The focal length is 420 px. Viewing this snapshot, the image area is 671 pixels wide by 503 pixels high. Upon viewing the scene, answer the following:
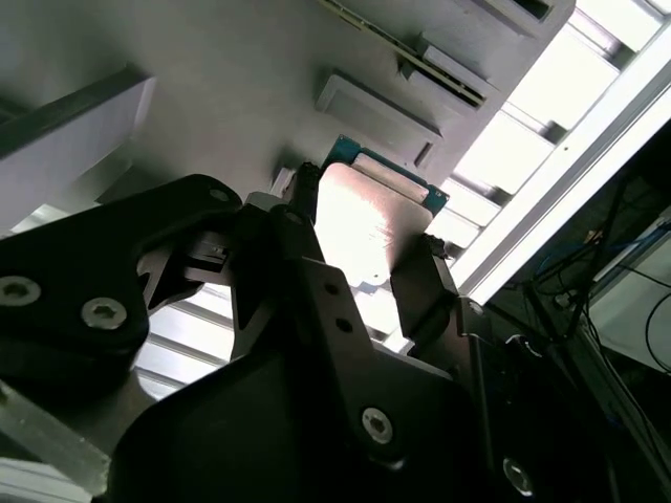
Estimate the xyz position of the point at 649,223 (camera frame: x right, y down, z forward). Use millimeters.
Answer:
(721, -59, 939)

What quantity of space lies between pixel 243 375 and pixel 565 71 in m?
0.20

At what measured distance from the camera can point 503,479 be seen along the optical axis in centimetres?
6.3

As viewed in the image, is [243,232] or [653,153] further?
[653,153]

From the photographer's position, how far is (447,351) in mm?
105

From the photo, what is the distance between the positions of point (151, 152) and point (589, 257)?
121.4cm

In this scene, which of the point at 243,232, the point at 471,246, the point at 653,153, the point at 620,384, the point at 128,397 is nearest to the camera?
the point at 128,397

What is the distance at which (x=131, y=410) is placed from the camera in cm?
6.3

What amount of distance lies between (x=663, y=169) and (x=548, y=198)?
1.11 meters

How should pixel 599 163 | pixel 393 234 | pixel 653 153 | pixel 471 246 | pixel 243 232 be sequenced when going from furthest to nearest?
pixel 653 153, pixel 471 246, pixel 599 163, pixel 393 234, pixel 243 232

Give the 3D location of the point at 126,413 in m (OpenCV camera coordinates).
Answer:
(-0.031, 0.025, 0.062)

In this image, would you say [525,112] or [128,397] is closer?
[128,397]

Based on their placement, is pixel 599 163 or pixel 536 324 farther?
pixel 536 324

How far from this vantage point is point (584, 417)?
89mm

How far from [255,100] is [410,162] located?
0.08 meters

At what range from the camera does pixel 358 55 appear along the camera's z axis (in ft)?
0.58

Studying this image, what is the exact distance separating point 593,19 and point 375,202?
131 millimetres

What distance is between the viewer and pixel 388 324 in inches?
10.94

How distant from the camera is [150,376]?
12.30 inches

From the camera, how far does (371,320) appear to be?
0.28 m

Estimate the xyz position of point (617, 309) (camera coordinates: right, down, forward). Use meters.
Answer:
(0.802, 0.170, 1.166)

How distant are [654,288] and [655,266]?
8.1 cm

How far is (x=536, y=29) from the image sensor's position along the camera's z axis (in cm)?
15.1
